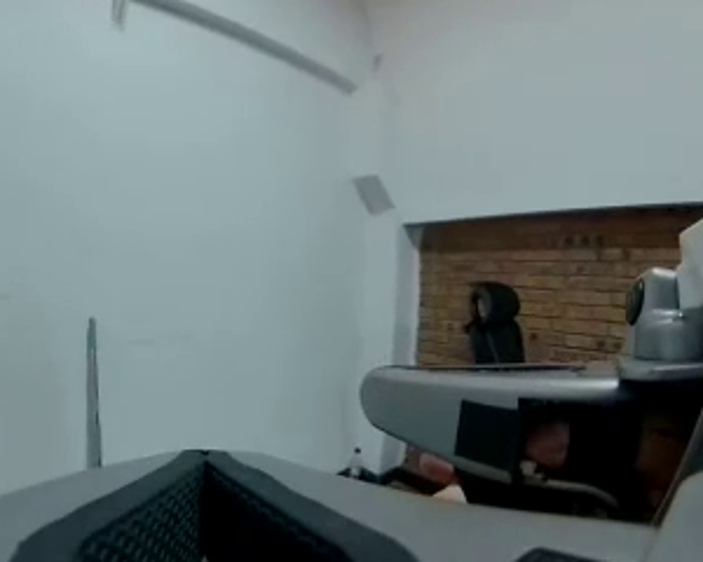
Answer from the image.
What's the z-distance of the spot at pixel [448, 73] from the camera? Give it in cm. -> 166.3 centimetres
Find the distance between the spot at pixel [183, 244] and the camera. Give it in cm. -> 106.0 centimetres
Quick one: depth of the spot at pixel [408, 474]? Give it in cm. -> 187.0 centimetres
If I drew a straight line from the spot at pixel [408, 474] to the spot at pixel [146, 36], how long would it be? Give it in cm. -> 231.0 centimetres
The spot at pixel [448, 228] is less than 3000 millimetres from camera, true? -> yep
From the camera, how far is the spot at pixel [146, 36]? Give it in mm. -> 912 millimetres
